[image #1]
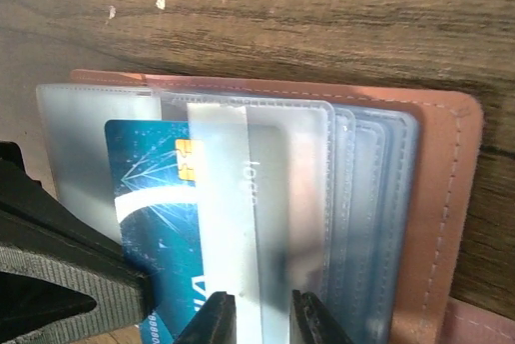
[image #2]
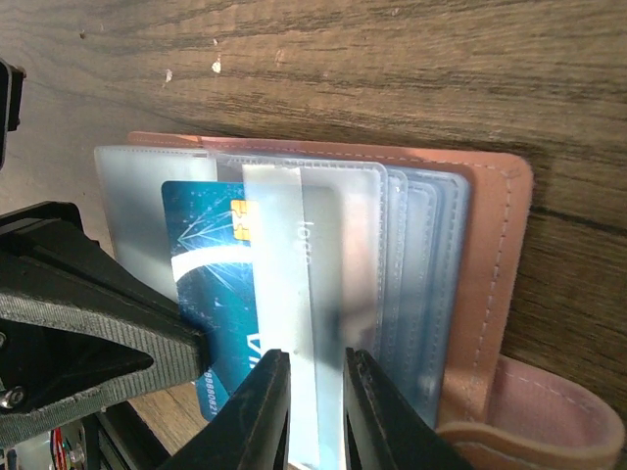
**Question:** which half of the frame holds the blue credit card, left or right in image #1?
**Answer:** left

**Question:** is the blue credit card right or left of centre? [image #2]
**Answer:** left

